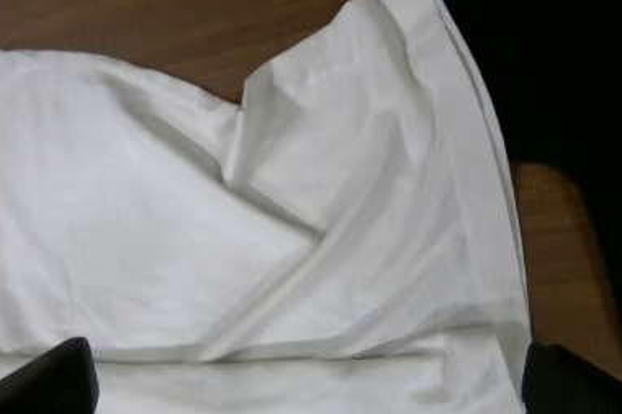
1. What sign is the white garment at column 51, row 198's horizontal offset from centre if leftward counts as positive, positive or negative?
positive
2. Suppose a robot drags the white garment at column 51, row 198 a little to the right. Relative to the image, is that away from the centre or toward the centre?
toward the centre
